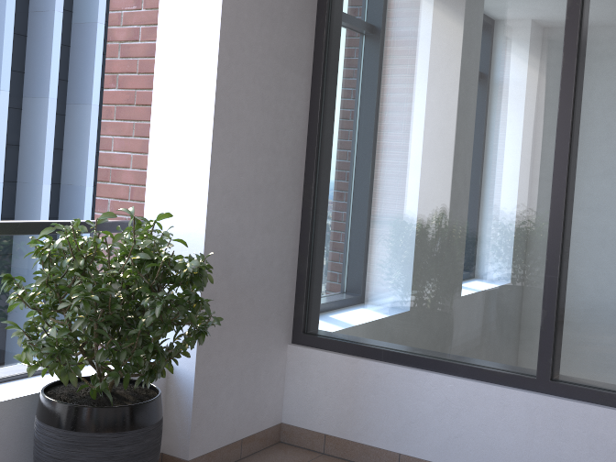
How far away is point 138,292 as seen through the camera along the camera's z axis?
8.83 ft

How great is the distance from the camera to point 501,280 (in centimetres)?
365

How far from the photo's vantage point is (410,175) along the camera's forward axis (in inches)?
152

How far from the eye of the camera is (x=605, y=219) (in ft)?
11.2

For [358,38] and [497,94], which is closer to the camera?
[497,94]

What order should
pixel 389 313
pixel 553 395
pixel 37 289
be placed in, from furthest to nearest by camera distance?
pixel 389 313
pixel 553 395
pixel 37 289

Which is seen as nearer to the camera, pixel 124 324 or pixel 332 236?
pixel 124 324

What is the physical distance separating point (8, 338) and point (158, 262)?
2.54 ft

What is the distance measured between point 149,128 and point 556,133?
5.85 ft

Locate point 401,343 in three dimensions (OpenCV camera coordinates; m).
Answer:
(0.45, 0.53, 3.90)

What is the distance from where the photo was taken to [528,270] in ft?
11.8

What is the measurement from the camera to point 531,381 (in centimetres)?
357

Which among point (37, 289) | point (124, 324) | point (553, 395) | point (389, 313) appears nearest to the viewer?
point (124, 324)

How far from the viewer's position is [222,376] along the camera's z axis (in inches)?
145

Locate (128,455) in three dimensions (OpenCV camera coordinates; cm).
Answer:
(-60, 74, 273)

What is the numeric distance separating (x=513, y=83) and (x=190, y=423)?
2053 millimetres

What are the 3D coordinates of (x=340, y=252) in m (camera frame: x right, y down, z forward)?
(0.16, 0.11, 4.06)

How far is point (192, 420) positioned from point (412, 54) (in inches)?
76.9

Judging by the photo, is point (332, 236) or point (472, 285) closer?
point (472, 285)

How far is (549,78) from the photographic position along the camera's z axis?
352 cm

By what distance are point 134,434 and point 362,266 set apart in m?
1.60

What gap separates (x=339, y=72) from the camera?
159 inches

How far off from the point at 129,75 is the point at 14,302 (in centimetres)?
141
